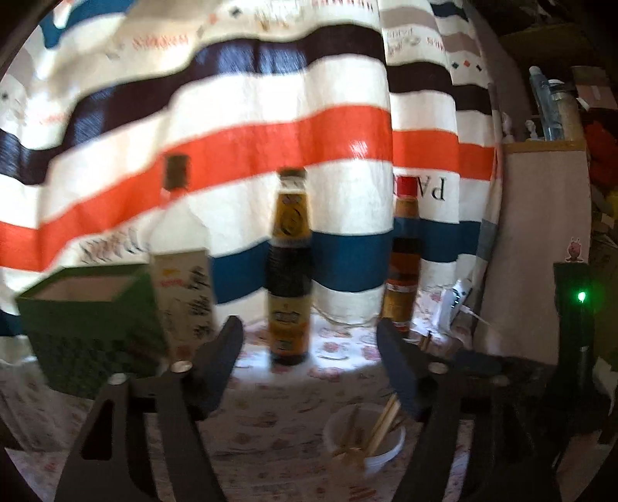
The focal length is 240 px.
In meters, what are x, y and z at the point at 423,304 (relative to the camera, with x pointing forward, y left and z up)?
(0.421, -0.227, -0.092)

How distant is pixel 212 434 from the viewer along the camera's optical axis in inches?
8.97

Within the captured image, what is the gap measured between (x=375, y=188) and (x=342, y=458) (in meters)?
0.297

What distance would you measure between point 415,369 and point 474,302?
1.289 ft

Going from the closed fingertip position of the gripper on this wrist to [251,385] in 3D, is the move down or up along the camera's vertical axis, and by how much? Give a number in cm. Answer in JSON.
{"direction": "down", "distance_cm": 11.5}

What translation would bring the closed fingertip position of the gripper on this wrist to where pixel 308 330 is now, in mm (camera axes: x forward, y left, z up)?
(161, -1, -57)

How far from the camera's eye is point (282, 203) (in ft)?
0.842

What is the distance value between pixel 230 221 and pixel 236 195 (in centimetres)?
3.0

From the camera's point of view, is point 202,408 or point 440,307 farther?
point 440,307

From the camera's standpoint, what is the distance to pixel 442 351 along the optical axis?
330 mm

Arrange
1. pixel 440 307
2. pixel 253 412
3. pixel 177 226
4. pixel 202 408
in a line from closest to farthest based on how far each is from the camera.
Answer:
pixel 202 408
pixel 177 226
pixel 253 412
pixel 440 307

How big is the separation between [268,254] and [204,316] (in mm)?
102

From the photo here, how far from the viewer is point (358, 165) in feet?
0.738

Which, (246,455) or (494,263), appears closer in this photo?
(246,455)

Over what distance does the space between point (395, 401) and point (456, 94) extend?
0.500 m

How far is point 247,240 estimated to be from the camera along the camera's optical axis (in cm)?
27.0

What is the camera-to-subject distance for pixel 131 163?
21.7 centimetres

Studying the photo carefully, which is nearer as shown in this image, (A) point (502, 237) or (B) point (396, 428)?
(B) point (396, 428)

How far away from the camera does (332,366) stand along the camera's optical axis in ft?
0.946

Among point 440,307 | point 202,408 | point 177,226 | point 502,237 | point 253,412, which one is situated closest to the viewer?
point 202,408

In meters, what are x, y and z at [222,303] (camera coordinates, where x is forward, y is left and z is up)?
(0.280, 0.106, -0.057)

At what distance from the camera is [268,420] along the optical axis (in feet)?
0.829

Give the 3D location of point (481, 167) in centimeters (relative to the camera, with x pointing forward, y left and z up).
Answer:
(30.3, -29.6, 15.5)

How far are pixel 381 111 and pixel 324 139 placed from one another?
7.3 cm

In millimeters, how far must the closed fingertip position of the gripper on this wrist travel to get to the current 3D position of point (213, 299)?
141

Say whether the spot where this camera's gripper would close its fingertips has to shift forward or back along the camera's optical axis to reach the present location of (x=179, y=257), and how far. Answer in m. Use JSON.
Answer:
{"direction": "forward", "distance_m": 0.069}

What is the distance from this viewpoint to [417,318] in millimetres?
406
